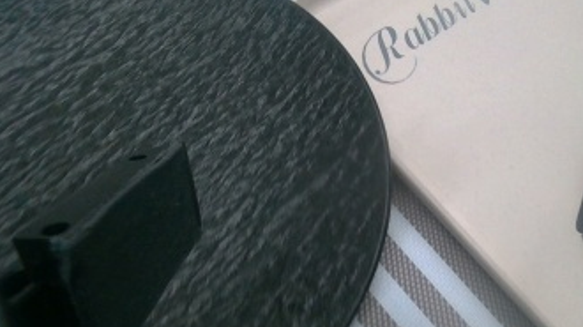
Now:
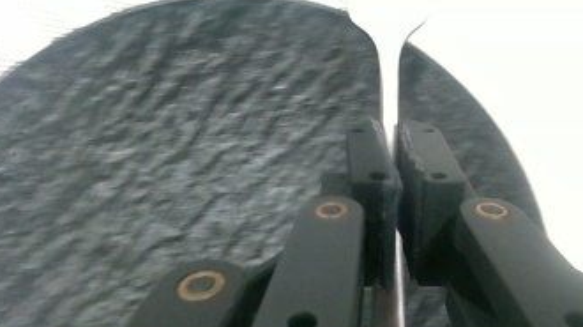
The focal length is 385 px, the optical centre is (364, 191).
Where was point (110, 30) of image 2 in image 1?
out of view
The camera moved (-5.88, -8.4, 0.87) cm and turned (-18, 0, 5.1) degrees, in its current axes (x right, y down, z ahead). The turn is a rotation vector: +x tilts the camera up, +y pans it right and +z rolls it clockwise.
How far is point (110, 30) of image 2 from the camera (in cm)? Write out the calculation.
Same point in image 1: out of view, so can't triangulate
Depth by eye: about 12.2 cm
